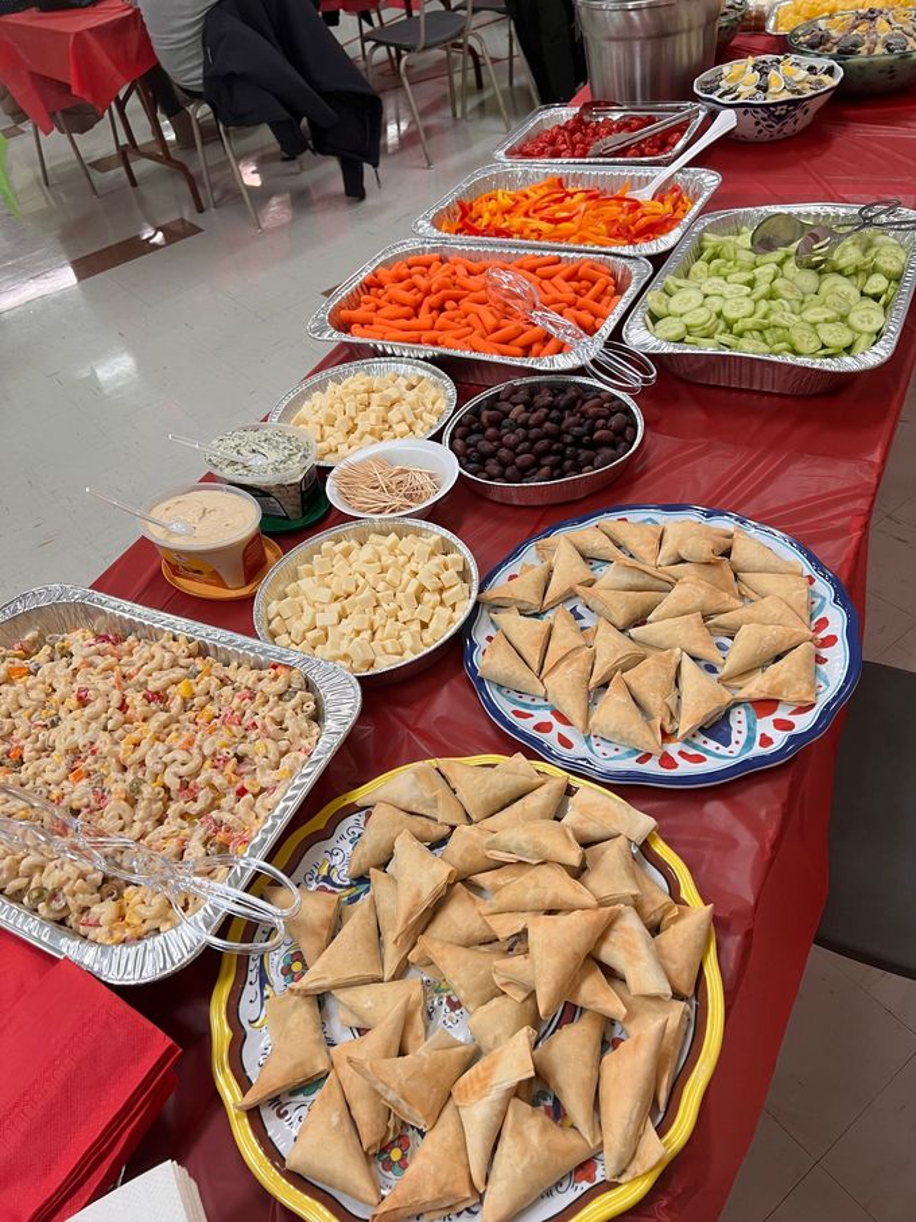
Q: Tell me the distance between the triangular fried pastry @ [627, 1096] and the stainless steel bowl @ [358, 536]. Report lengths in m.
A: Looks like 0.68 meters.
Q: Does a 0.3 meters opening suffice to grasp the stainless steel bowl @ [358, 536] across its width?
A: Yes.
Q: how long the disposable foil pan @ [476, 253] is (m)?
A: It comes to about 0.48 meters.
